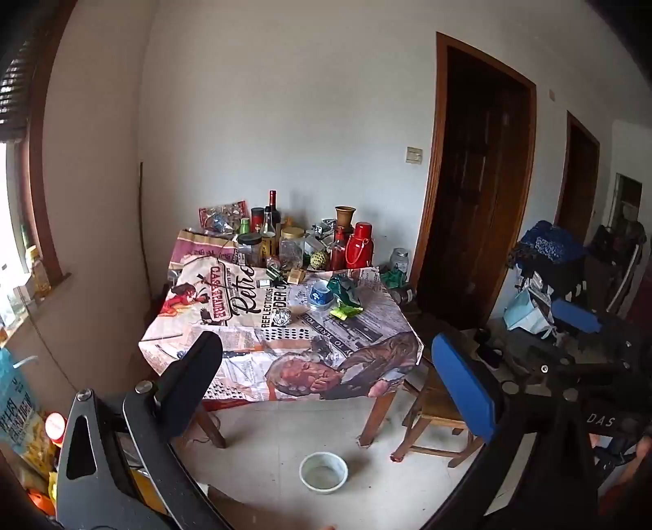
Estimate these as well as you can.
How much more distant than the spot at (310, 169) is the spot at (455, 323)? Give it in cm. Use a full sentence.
Behind the spot at (310, 169), at a greater camera distance, sits the spot at (455, 323), by 90.2 cm.
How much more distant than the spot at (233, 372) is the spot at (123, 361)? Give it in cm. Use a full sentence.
Behind the spot at (233, 372), at a greater camera distance, sits the spot at (123, 361), by 27.8 cm.
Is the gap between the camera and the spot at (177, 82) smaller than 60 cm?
no
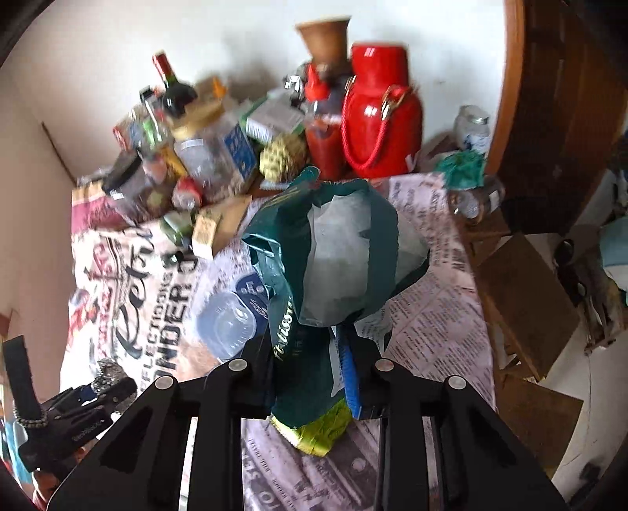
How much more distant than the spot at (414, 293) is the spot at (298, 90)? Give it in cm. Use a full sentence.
Behind the spot at (414, 293), at a greater camera distance, sits the spot at (298, 90), by 19.8 cm.
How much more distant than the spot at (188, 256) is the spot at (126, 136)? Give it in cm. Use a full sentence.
Behind the spot at (188, 256), at a greater camera distance, sits the spot at (126, 136), by 17.4 cm.
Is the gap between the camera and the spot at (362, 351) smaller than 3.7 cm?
no
